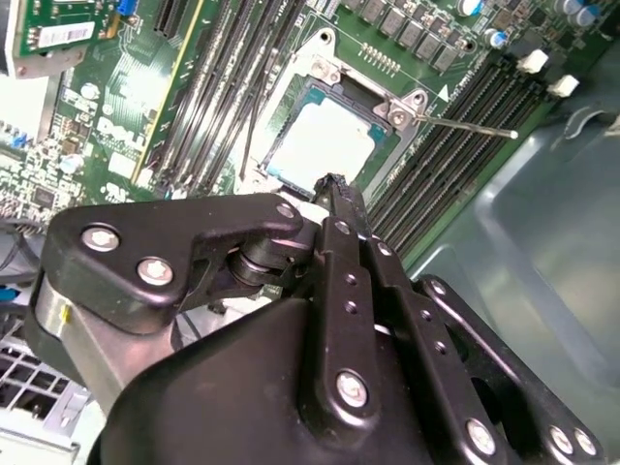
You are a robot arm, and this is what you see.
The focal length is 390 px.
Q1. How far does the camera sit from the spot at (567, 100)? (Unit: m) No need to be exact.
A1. 0.19 m

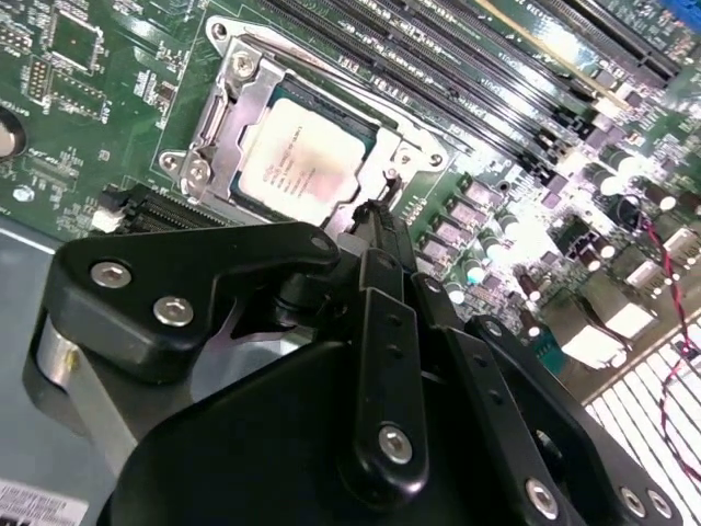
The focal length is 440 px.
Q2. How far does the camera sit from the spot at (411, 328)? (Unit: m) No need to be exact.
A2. 0.10 m

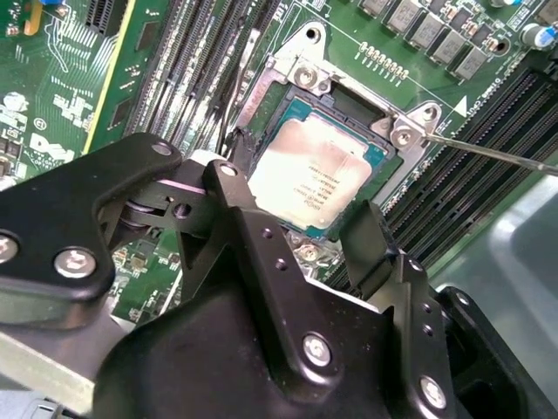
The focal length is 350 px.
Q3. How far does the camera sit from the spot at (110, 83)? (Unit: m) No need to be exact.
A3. 0.11 m

